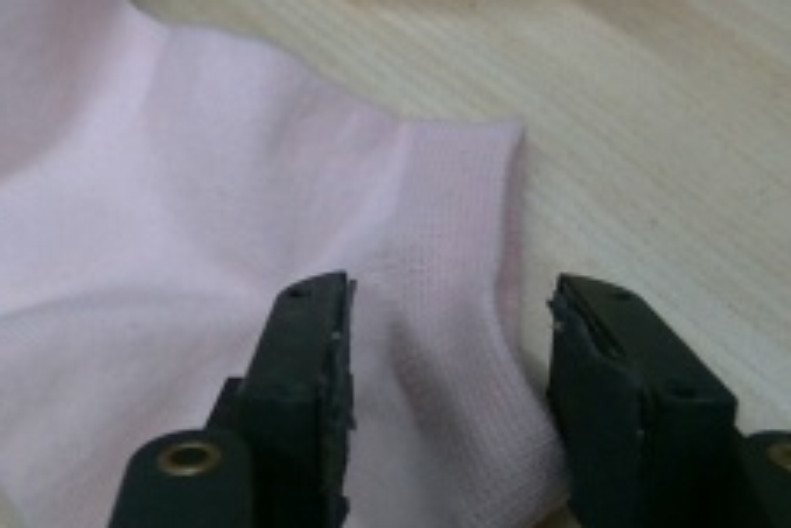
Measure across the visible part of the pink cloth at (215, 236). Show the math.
Real size ≈ 7.6 cm
Edge pixels: (17, 505), (327, 85)
Apparent size = √((327 − 17)² + (505 − 85)²) = 522 px
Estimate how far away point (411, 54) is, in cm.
14.1
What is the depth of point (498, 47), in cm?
14.1
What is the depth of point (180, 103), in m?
0.131
